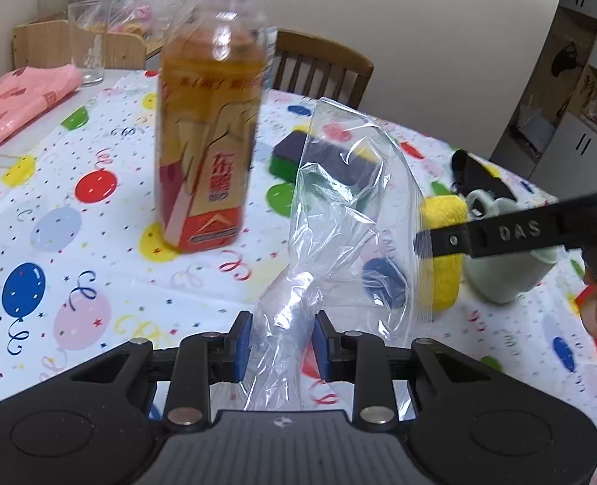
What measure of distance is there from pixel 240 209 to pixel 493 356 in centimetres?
24.2

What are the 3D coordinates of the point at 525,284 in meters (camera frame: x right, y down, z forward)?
(0.211, 0.039, 0.249)

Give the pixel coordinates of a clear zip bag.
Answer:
(346, 229)

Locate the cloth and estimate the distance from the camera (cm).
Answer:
(446,283), 22.4 cm

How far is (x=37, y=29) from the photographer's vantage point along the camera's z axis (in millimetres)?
380

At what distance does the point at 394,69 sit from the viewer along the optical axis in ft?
3.454

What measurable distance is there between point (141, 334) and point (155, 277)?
0.046 metres

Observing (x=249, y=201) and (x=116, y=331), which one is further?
(x=249, y=201)

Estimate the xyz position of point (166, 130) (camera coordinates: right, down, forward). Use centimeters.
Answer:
(-7.6, -6.5, 17.2)

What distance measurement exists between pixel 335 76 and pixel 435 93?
41.0cm

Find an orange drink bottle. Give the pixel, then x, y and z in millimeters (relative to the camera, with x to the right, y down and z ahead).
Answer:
(210, 146), at (-50, -55, 178)

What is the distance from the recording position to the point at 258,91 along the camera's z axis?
0.176 meters

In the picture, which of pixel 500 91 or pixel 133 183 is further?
pixel 500 91

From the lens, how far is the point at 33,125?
0.300 meters

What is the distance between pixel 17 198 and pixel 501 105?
154.5 centimetres

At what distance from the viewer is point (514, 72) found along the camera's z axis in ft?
3.304

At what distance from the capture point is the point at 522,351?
24.4 cm

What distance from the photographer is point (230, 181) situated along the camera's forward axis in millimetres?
205

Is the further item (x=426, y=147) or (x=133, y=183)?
(x=426, y=147)

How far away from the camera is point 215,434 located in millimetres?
53
